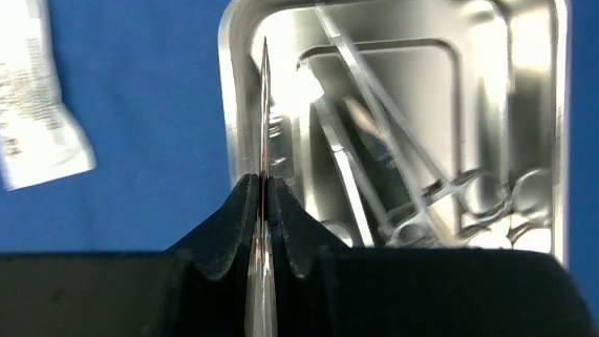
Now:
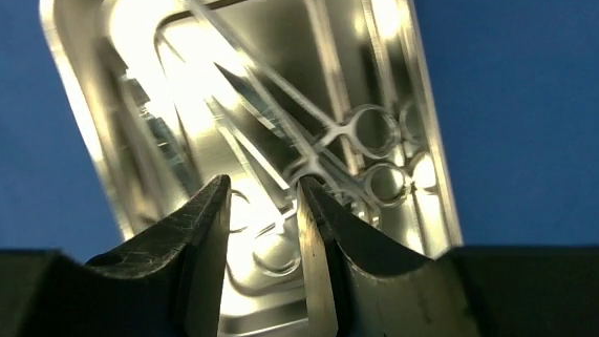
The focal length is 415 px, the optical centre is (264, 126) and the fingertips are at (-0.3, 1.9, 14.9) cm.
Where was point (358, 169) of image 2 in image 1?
[460, 229]
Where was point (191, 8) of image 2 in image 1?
[338, 46]
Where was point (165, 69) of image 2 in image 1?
[300, 95]
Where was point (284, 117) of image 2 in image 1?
[402, 163]
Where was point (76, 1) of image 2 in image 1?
[243, 21]
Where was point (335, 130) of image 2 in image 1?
[447, 188]
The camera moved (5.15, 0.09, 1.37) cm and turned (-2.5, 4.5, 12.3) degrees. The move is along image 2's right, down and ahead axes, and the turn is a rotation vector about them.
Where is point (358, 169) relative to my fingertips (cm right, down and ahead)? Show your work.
Same point in image 1: (460, 229)
Lens distortion: small
With the camera's turn undone = (460, 229) rotated by (2.5, -4.5, -12.3) degrees = (435, 168)
Shift in x = 435 - 358 = 77 px
Pixels from centre = 435 - 264 = 171 px
Depth = (focal length · move right - pixels from centre · move ahead) / shift = (415 · 5.15 - 171 · 1.37) / 77 = (2137.25 - 234.27) / 77 = 1902.98 / 77 = 24.7 cm
Right of the camera = (x - centre x) · depth / focal length = (358 - 264) · 24.7 / 415 = 5.6 cm
Down from the camera = (y - centre y) · depth / focal length = (169 - 126) · 24.7 / 415 = 2.6 cm
Offset = (right, down, depth) - fingertips = (5.6, 2.6, 24.7) - (-0.3, 1.9, 14.9) = (5.9, 0.7, 9.8) cm
If I closed now, would that point be between the fingertips? no
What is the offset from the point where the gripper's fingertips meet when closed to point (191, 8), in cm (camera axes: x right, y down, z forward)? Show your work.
Same point in image 1: (338, 46)
Lens distortion: small
With the camera's turn undone = (338, 46) rotated by (2.5, -4.5, -12.3) degrees = (285, 17)
Shift in x = 285 - 191 = 94 px
Pixels from centre = 285 - 264 = 21 px
Depth = (focal length · move right - pixels from centre · move ahead) / shift = (415 · 5.15 - 21 · 1.37) / 94 = (2137.25 - 28.77) / 94 = 2108.48 / 94 = 22.4 cm
Right of the camera = (x - centre x) · depth / focal length = (191 - 264) · 22.4 / 415 = -3.9 cm
Down from the camera = (y - centre y) · depth / focal length = (8 - 126) · 22.4 / 415 = -6.4 cm
Offset = (right, down, depth) - fingertips = (-3.9, -6.4, 22.4) - (-0.3, 1.9, 14.9) = (-3.6, -8.3, 7.5) cm
If I closed now, would that point be between the fingertips? no
